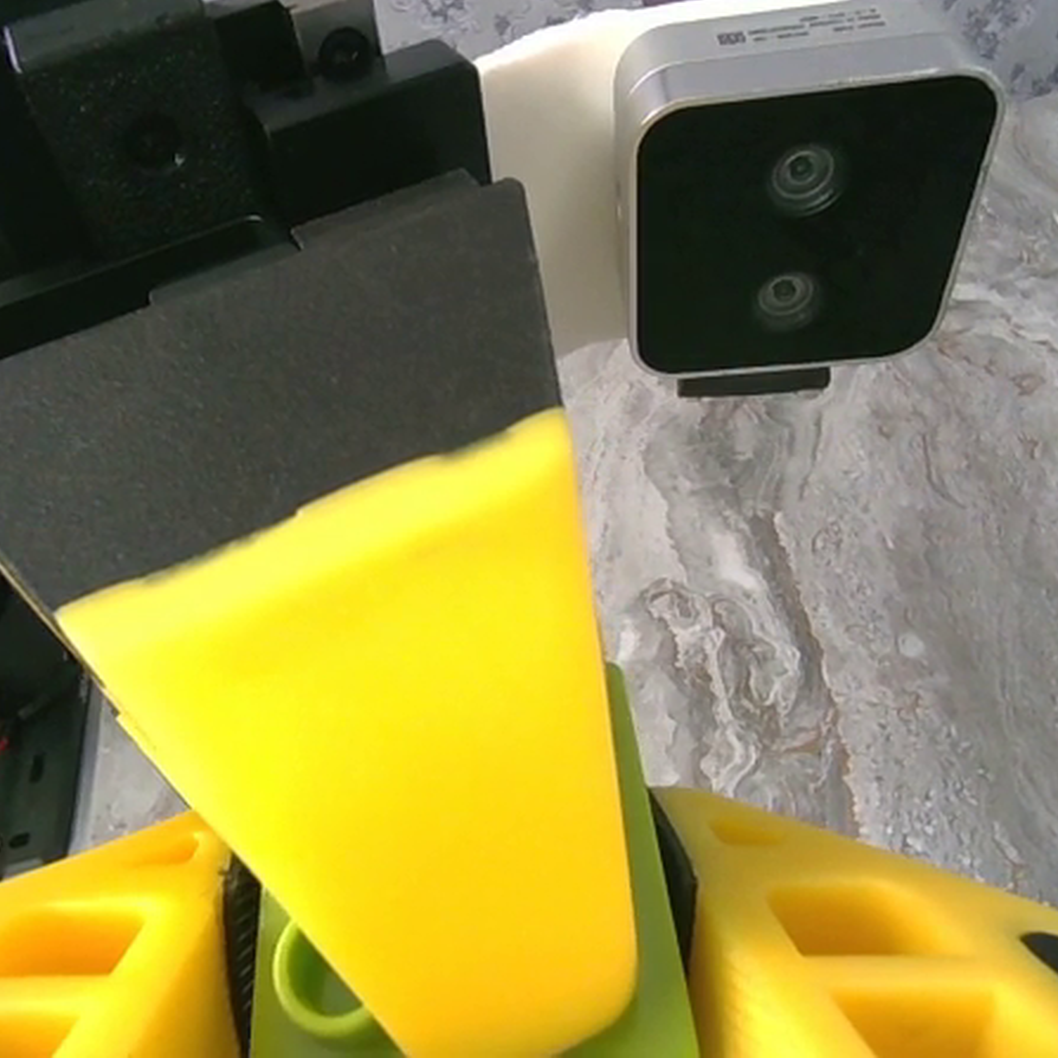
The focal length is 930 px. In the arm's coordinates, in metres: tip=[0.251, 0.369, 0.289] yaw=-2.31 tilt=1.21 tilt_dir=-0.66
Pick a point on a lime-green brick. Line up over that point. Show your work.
Lime-green brick: pixel (304, 1000)
Where the gripper would land: (453, 840)
Error right in the image ≈ -0.010 m
Error up in the image ≈ -0.017 m
Image right, in the arm's axes = (cos(yaw), sin(yaw)) = (cos(-2.31), sin(-2.31)) = (-0.674, -0.739)
Image up, in the arm's axes = (-sin(yaw), cos(yaw)) = (0.739, -0.674)
Move = error right · image right + error up · image up = -0.010 · (-0.674, -0.739) + (-0.017) · (0.739, -0.674) = (-0.006, 0.019) m
Goal = tip + move = (0.251, 0.369) + (-0.006, 0.019) = (0.245, 0.388) m
Length of the move = √((-0.006)² + 0.019²) = 0.01992 m
Lined up to begin with (within 0.02 m)? 0.01992 < 0.02, so yes
